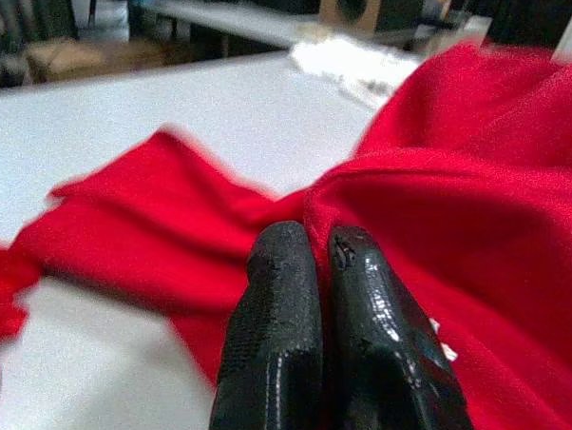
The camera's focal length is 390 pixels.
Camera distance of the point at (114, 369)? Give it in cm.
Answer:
20.4
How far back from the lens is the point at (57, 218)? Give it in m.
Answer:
0.260
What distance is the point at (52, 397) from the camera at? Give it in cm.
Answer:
19.0
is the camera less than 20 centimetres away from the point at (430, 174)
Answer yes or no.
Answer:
Yes
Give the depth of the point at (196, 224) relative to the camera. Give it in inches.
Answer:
10.5
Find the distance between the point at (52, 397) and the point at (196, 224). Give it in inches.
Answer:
4.9
